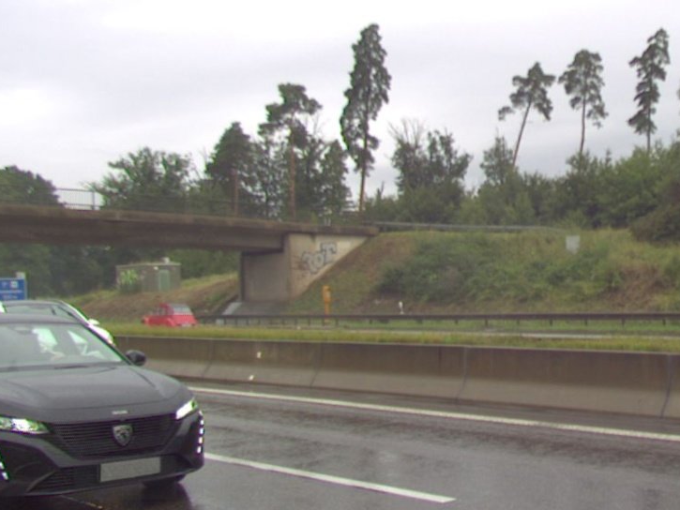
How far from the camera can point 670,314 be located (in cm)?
3916

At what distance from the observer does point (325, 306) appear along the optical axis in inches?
2154

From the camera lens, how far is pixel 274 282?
62402 mm

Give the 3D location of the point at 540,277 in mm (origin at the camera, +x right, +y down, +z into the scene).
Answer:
(10415, 1148, 47464)

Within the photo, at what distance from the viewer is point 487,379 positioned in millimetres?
13206

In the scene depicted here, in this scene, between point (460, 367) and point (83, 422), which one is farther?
point (460, 367)

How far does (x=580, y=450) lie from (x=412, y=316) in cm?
4141

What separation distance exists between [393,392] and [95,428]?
759 centimetres

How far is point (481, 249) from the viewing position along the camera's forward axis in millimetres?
54511

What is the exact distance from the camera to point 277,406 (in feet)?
55.7

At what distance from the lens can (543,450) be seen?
12218mm

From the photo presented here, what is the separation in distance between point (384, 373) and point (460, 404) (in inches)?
72.6

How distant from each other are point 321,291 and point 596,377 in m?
49.0

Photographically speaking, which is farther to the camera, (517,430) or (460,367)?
(460,367)

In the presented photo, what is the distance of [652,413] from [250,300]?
54.6 m

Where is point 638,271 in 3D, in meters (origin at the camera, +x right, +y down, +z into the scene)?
(14.64, 0.77, 44.32)

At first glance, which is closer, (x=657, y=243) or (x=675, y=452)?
(x=675, y=452)

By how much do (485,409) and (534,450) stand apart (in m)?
0.92

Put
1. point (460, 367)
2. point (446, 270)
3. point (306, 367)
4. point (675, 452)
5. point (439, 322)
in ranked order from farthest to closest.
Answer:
point (446, 270) > point (439, 322) > point (306, 367) > point (460, 367) > point (675, 452)

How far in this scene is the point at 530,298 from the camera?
46.6m

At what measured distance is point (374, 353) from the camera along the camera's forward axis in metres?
15.2

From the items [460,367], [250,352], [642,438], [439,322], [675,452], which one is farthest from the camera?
[439,322]

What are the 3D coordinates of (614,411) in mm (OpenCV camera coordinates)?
(3427, 1896, 11243)
